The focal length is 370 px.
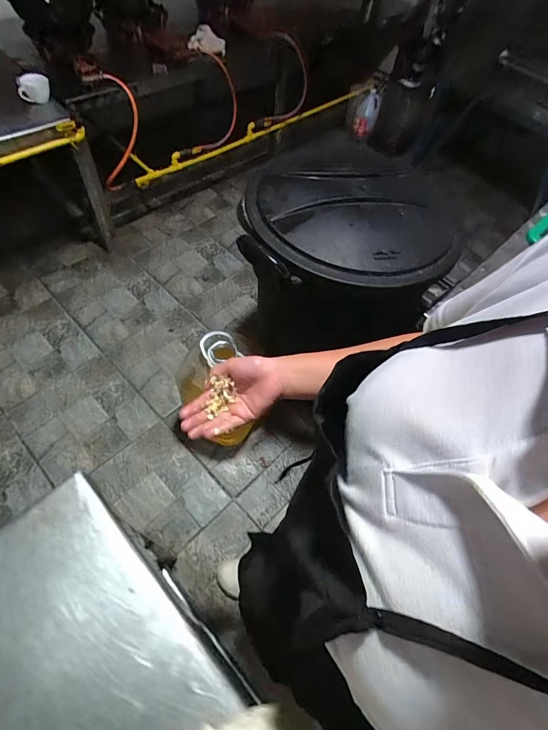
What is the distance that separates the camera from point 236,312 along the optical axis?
1815mm

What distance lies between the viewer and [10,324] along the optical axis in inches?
63.99

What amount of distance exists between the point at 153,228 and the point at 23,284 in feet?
2.37

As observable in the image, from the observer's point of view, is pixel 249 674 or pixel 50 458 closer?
pixel 249 674

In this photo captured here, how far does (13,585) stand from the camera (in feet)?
1.24

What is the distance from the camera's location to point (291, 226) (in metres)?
0.86

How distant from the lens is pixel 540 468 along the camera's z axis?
164mm

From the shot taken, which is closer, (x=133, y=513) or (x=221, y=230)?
(x=133, y=513)

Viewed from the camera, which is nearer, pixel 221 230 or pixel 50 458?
pixel 50 458

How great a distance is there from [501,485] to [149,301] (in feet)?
5.91

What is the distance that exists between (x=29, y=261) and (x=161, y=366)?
90.9 centimetres

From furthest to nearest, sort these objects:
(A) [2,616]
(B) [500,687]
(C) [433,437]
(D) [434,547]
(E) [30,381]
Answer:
(E) [30,381] → (A) [2,616] → (C) [433,437] → (D) [434,547] → (B) [500,687]

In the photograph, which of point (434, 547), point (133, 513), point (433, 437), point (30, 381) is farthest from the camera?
point (30, 381)

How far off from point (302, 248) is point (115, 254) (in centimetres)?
147.2

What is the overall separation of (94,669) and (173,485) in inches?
39.87

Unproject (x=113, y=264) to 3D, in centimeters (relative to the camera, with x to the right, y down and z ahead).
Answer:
(-84.3, -52.8, 192.7)

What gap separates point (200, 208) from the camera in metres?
2.24

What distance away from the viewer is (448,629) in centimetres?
17.1

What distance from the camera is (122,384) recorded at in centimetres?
152.7

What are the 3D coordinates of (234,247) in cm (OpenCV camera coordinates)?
(-21.9, -65.6, 205.8)

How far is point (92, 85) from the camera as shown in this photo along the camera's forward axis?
1.47 m

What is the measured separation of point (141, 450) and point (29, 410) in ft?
1.60

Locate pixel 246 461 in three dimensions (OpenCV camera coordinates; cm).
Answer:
(-10.6, 36.7, 140.2)
